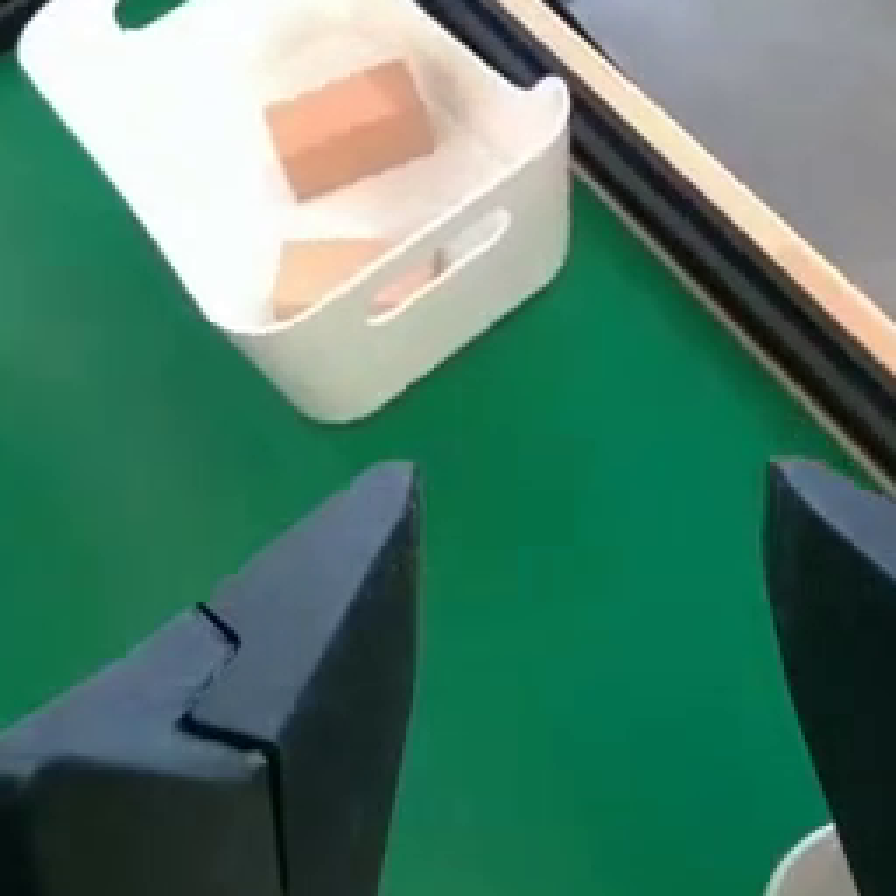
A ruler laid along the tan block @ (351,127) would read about 5.8 cm.
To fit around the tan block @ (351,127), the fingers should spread 3.9 cm.
